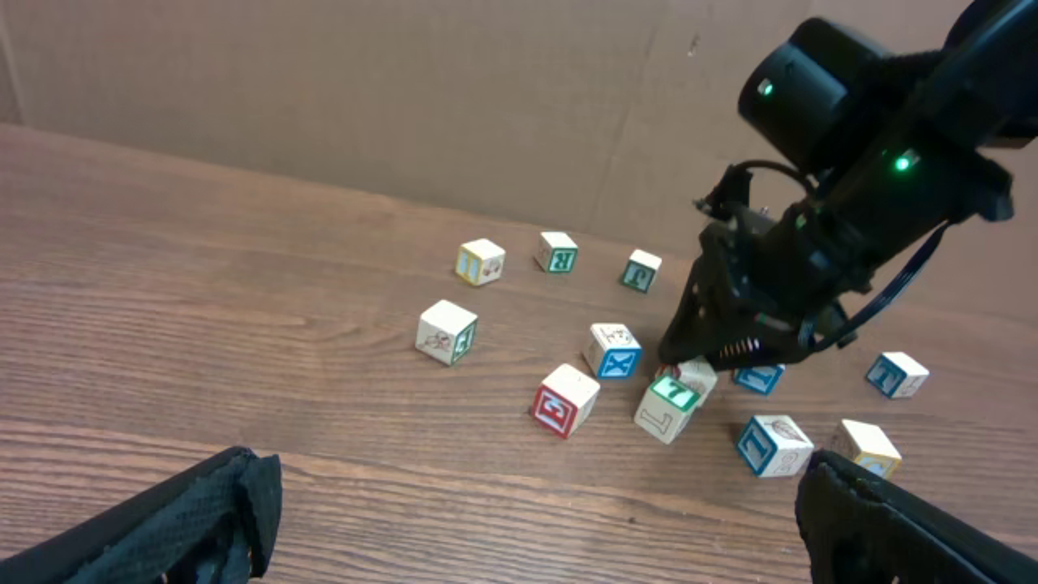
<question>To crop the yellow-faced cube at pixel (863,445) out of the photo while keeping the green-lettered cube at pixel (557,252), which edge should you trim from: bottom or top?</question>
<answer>bottom</answer>
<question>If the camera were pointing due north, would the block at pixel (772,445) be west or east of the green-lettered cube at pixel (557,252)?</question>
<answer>east</answer>
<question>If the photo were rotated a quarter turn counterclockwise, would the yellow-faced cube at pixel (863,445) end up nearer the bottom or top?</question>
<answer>top</answer>
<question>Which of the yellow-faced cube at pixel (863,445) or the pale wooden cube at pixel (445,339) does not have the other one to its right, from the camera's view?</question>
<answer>the yellow-faced cube</answer>
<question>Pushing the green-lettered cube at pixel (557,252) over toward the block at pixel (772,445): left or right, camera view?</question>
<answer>right</answer>
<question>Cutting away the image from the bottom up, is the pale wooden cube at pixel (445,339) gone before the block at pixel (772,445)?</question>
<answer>no</answer>
